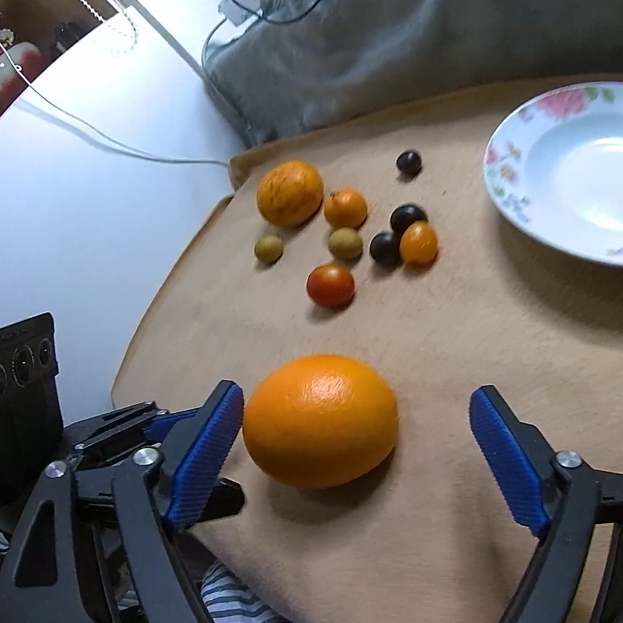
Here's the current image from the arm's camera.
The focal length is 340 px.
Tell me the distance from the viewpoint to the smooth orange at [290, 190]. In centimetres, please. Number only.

31

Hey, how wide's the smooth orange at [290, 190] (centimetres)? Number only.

7

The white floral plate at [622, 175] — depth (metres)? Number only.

0.16

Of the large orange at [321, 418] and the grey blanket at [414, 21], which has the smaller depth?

large orange

